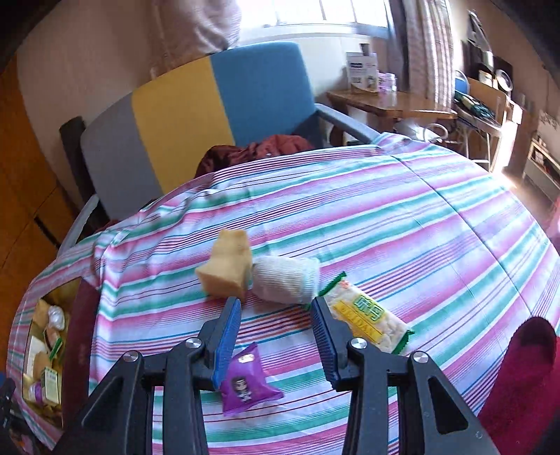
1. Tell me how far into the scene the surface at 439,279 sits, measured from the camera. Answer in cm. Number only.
21.0
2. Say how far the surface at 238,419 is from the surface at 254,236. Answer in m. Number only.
0.248
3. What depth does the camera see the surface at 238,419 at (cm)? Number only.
15.5
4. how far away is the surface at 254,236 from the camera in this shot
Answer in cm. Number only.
32.4
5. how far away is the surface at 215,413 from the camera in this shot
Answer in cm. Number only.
16.1
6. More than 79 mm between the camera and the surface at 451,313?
yes
